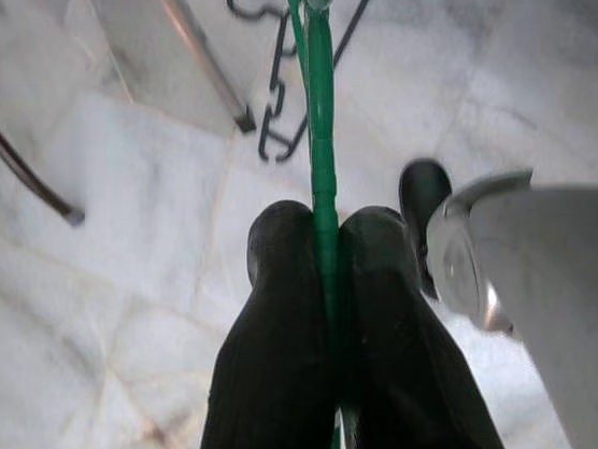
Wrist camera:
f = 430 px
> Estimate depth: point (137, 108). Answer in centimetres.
roughly 60.6 centimetres
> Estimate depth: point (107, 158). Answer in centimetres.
roughly 62.7 centimetres
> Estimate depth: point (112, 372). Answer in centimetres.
roughly 69.8 centimetres
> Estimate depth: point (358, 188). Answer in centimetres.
roughly 57.6 centimetres
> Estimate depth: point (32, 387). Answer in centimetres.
roughly 74.1 centimetres
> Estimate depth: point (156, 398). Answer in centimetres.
roughly 69.0 centimetres
